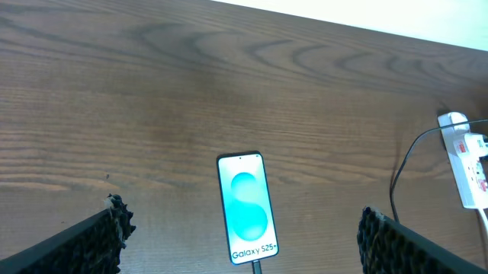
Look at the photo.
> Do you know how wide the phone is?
2.9 in
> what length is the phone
6.2 in
